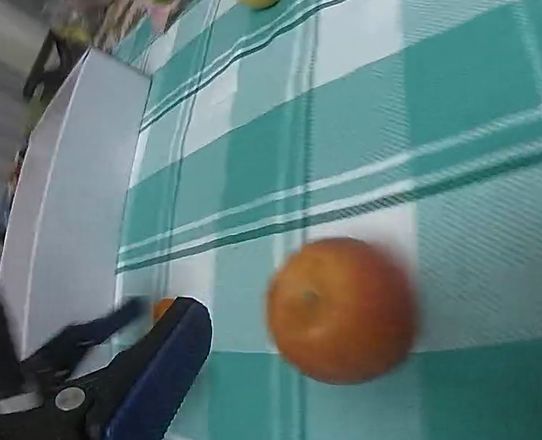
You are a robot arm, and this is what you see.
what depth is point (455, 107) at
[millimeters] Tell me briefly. The estimated depth of point (455, 107) from the camera is 214 mm.
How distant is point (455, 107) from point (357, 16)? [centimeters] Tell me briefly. Taking depth into account, point (357, 16) and point (455, 107) are 12.6 cm apart.
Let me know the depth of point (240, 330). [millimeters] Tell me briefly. Point (240, 330) is at a depth of 298 mm.
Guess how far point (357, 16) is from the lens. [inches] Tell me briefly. Point (357, 16) lies at roughly 11.6 in from the camera.
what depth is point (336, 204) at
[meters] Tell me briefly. Seen from the camera, point (336, 204) lies at a depth of 0.261 m.
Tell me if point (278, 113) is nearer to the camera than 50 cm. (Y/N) Y
